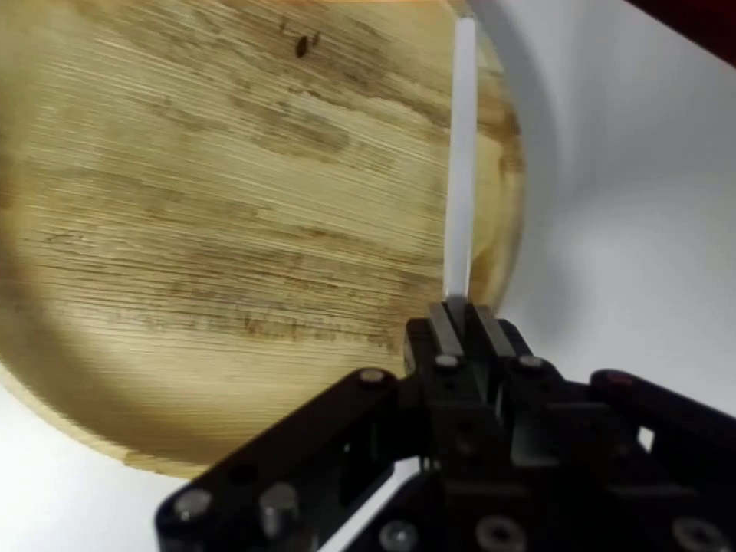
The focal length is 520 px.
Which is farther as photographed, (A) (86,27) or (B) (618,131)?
(B) (618,131)

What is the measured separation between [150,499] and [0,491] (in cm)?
7.1

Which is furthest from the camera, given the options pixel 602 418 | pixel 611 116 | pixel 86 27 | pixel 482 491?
pixel 611 116

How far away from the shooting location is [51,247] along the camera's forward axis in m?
0.237

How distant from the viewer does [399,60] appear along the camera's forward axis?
24.3 cm

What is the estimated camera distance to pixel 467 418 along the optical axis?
9.9 centimetres

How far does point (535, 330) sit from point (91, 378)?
0.212 metres

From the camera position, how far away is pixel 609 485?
8.1cm

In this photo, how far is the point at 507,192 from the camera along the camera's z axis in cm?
22.8

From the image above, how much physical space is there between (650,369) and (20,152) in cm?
31.5

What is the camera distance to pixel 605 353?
0.861 feet

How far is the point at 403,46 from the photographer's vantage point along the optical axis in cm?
24.2

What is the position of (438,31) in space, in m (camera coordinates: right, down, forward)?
(0.031, -0.109, 0.234)

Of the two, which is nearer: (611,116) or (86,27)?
(86,27)

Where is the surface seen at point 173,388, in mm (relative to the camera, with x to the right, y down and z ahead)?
(-92, 53, 247)

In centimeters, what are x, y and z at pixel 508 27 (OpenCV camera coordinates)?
(6.6, -11.7, 25.0)

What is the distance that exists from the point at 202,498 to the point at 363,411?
3.7 centimetres

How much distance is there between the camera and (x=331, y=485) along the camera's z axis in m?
0.101

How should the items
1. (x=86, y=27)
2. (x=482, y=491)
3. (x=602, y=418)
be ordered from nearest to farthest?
1. (x=482, y=491)
2. (x=602, y=418)
3. (x=86, y=27)

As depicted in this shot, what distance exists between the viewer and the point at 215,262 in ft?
0.801

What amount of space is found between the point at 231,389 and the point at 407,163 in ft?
0.444

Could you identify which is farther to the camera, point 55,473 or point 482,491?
point 55,473

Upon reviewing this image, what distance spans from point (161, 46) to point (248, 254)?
0.333 feet
